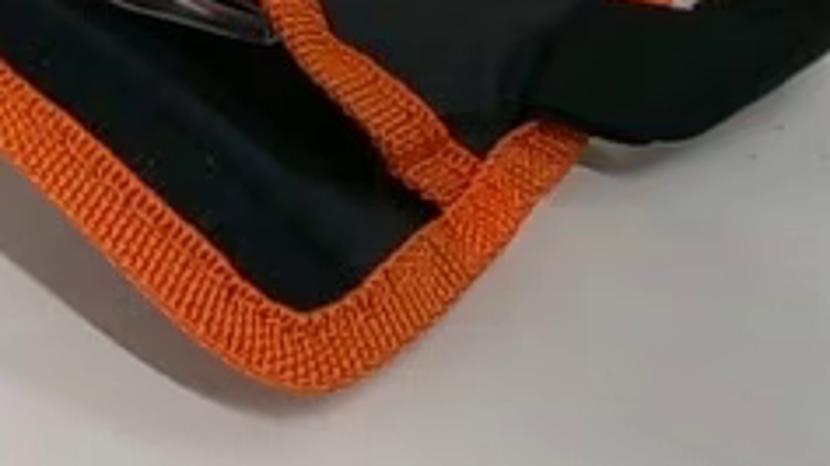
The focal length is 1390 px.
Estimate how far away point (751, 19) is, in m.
0.18
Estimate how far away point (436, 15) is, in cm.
18.3
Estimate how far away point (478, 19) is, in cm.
18.5
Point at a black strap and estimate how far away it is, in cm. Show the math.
Position in the image: (635, 71)
Opposite edges: (692, 7), (713, 124)
Size in pixels = sqrt((713 - 692)**2 + (124 - 7)**2) = 119 px
Physical size ~ 1.6 cm
Depth = focal length * physical size / size in pixels = 1390 * 1.6 / 119 = 18.7 cm
